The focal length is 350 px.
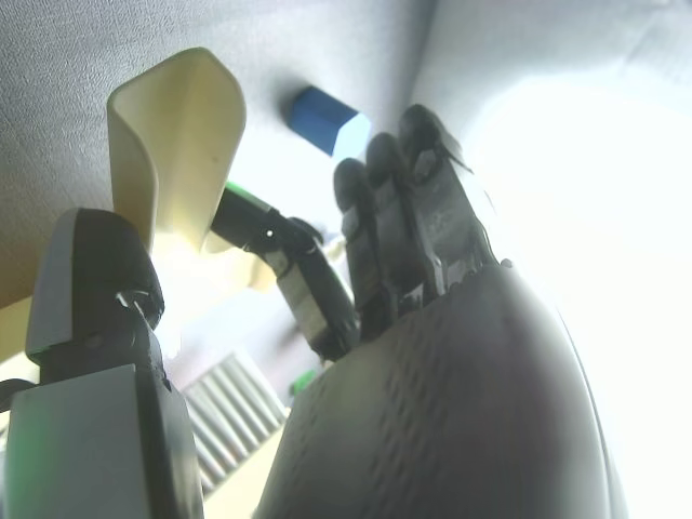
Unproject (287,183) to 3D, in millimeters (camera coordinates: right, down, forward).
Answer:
(-58, -64, 247)

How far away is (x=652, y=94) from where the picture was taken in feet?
0.669

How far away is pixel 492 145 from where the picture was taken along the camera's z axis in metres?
0.299

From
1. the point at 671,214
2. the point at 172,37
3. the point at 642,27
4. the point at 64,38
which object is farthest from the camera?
the point at 671,214

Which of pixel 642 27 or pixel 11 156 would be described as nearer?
pixel 11 156

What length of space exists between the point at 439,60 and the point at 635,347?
0.307 m

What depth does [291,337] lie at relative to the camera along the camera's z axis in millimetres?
425

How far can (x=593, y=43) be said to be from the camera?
0.210 meters

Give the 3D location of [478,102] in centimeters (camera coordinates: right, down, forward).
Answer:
(8.6, -13.8, 28.3)

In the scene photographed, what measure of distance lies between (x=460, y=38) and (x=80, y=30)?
9.49 inches

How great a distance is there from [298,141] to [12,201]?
0.149 metres

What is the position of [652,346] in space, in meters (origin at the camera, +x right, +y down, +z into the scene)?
(0.252, 0.063, 0.314)

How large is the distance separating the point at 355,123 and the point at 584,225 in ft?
0.678

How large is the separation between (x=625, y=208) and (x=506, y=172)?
93 millimetres

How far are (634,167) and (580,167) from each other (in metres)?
0.035

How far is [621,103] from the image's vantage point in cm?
21.8

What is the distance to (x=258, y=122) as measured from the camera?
196mm

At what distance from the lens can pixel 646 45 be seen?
0.631ft

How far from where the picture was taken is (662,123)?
0.210 meters

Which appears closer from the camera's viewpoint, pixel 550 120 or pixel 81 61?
pixel 81 61

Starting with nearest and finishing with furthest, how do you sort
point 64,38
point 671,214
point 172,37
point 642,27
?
point 64,38
point 172,37
point 642,27
point 671,214

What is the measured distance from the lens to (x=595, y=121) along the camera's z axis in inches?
9.27

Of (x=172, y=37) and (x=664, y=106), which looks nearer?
(x=172, y=37)
